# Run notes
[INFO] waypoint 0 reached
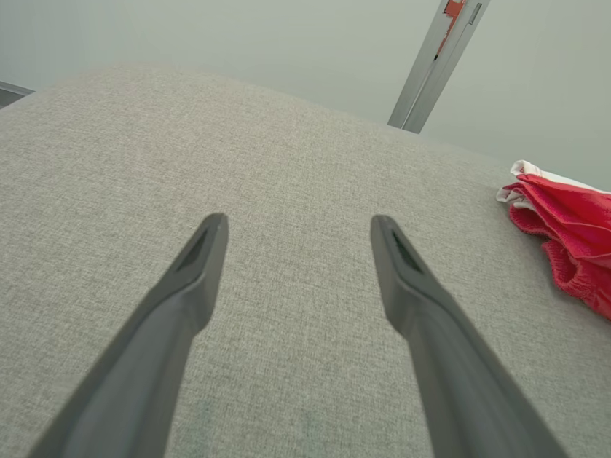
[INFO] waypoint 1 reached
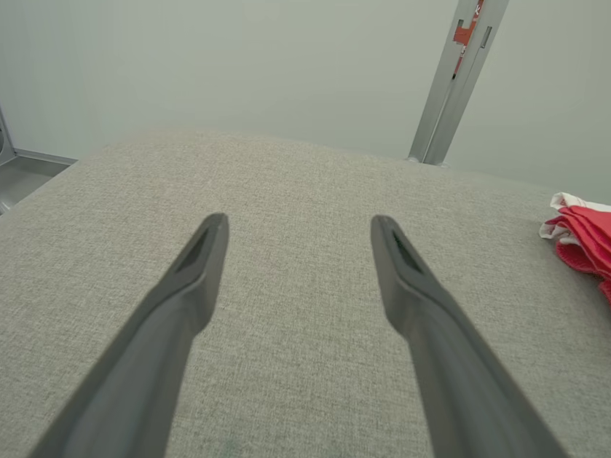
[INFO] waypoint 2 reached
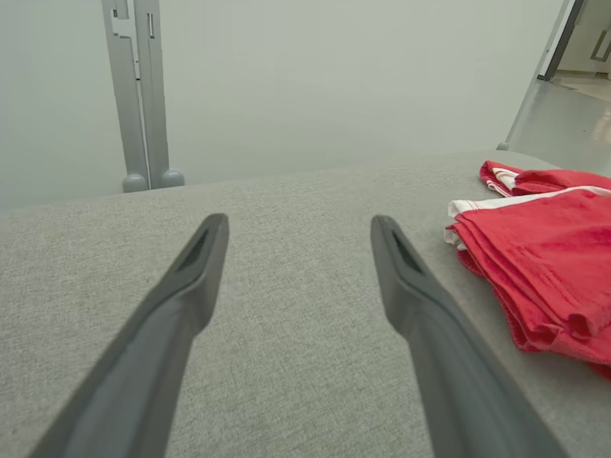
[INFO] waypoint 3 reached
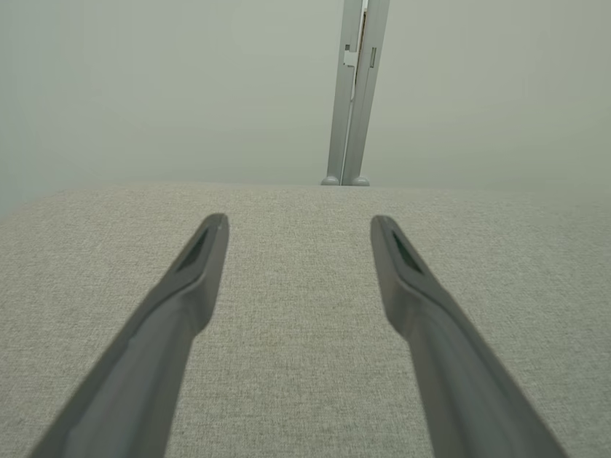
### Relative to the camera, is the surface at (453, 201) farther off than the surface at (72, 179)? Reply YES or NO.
NO

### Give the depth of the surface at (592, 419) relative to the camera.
approx. 214 millimeters

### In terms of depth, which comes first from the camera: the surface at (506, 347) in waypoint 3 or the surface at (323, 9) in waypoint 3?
the surface at (506, 347) in waypoint 3

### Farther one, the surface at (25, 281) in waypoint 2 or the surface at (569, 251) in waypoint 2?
the surface at (569, 251) in waypoint 2

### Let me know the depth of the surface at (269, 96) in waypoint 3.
approx. 671 millimeters

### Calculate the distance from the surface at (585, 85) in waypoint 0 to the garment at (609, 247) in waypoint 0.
approx. 579 millimeters

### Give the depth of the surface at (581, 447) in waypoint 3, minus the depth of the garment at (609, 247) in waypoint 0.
-44 millimeters

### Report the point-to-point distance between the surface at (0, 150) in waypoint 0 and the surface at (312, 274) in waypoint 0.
approx. 247 millimeters

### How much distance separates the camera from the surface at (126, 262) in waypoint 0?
approx. 198 millimeters

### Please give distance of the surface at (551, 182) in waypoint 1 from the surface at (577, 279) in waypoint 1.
approx. 553 millimeters

